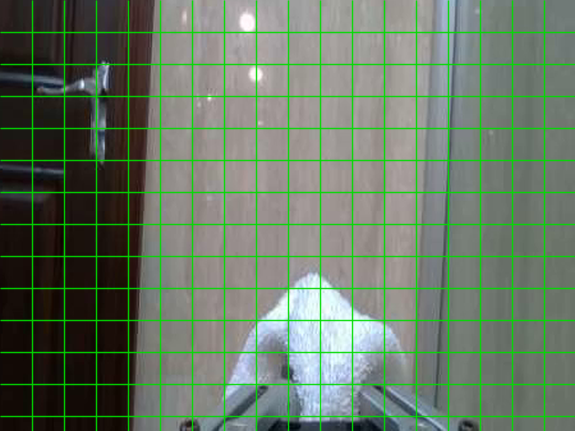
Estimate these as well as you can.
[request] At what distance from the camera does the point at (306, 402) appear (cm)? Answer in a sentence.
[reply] I'd estimate 15.9 centimeters.
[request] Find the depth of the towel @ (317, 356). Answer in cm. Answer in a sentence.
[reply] It's about 16.8 centimeters away.
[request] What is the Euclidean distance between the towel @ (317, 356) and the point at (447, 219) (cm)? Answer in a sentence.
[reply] It's about 62.2 centimeters.
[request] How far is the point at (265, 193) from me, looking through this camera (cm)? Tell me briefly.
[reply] Estimated at 75.2 centimeters.
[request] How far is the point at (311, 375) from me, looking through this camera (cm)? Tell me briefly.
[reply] Somewhere near 16.3 centimeters.
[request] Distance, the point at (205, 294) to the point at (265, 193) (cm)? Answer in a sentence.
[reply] I get 17.5 centimeters.
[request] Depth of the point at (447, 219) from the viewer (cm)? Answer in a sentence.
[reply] The point at (447, 219) sits about 72.6 centimeters away.
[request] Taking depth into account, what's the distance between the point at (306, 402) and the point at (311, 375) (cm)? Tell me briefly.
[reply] Just about 0.8 centimeters.
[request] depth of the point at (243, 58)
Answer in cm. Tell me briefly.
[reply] Close to 75.8 centimeters.
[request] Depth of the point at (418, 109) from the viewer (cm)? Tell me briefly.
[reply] About 77.7 centimeters from the camera.
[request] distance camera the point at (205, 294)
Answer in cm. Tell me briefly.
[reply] 73.9 centimeters.
